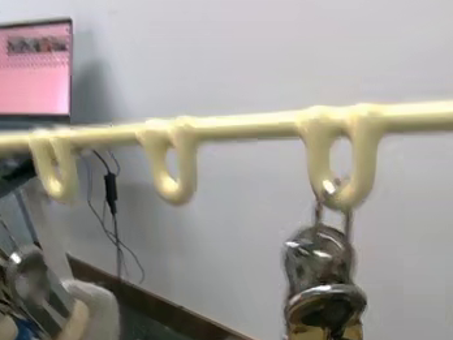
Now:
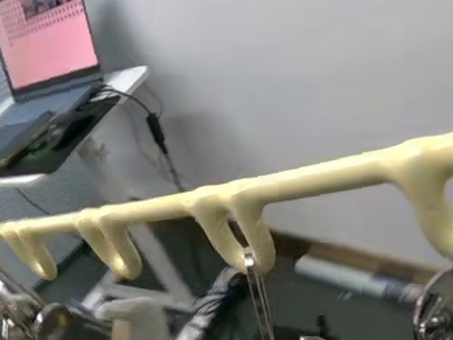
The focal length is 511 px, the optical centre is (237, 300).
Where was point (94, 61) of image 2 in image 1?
[65, 111]
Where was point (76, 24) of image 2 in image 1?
[57, 73]
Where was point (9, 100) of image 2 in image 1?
out of view
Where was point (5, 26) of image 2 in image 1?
out of view
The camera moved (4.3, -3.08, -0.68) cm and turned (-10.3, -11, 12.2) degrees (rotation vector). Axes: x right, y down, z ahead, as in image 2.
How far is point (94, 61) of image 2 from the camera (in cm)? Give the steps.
Same point in image 1: (65, 111)
Lens distortion: small
Without the rotation = (65, 111) rotated by (10.3, 11, -12.2) degrees = (113, 45)
Disparity in x = 113 − 94 = 19 px
Pixels from centre = 113 − 237 = -124 px
Depth = (focal length × move right − pixels from centre × move ahead) / disparity = (511 × 4.3 − (-124) × (-0.68)) / 19 = (2197.3 − 84.32) / 19 = 2112.98 / 19 = 111.2 cm
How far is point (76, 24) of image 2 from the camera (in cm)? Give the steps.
Same point in image 1: (57, 73)
Lens distortion: small
Without the rotation = (57, 73) rotated by (10.3, 11, -12.2) degrees = (95, 7)
Disparity in x = 95 − 76 = 19 px
Pixels from centre = 95 − 237 = -142 px
Depth = (focal length × move right − pixels from centre × move ahead) / disparity = (511 × 4.3 − (-142) × (-0.68)) / 19 = (2197.3 − 96.56) / 19 = 2100.74 / 19 = 110.6 cm
